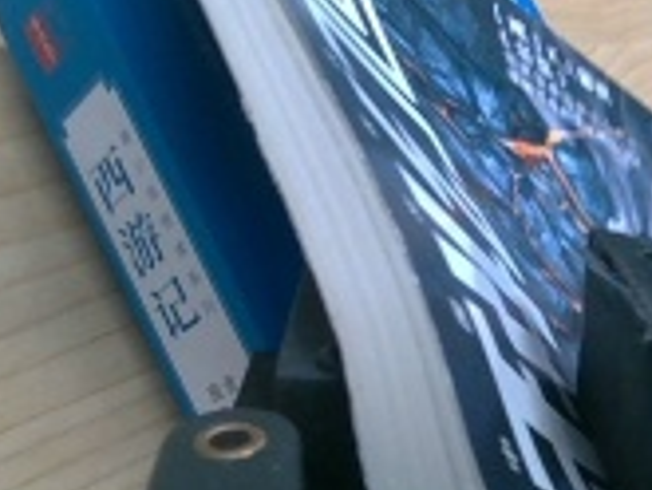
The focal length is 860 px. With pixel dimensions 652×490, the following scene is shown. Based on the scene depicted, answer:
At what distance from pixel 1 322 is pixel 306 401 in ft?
0.360

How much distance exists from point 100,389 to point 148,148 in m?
0.052

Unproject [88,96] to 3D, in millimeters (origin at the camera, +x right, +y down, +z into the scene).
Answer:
(-44, -28, 166)

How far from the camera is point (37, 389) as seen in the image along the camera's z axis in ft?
0.556

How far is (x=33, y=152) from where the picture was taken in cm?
19.2

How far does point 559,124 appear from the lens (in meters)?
0.226

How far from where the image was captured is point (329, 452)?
0.080m

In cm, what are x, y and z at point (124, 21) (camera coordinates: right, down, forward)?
(-3.7, -4.1, 16.3)

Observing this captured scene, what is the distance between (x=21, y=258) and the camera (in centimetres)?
17.9

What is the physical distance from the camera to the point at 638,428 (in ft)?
0.265

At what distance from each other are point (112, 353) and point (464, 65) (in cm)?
10.2

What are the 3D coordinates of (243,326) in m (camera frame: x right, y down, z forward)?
(-0.014, 0.014, 0.152)

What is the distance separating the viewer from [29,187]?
0.187 meters

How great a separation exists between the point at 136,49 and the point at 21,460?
0.258ft

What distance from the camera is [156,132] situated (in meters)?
0.157

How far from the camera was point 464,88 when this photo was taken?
19.2 cm

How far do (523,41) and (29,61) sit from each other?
0.130 metres

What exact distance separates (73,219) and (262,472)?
135 mm
